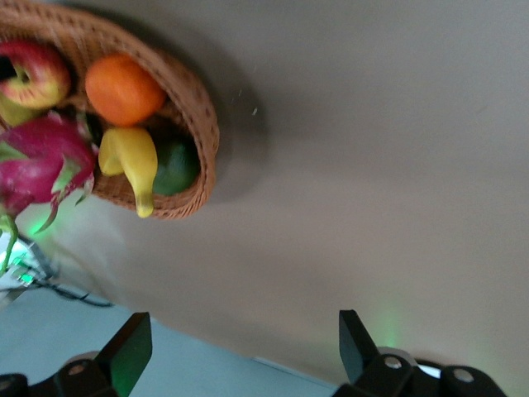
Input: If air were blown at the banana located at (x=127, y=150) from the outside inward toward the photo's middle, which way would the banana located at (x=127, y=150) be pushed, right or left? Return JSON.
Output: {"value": "right"}
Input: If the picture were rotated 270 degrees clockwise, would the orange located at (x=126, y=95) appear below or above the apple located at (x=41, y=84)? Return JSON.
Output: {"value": "above"}
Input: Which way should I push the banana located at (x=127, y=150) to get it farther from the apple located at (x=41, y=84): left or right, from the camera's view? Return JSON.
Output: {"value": "right"}
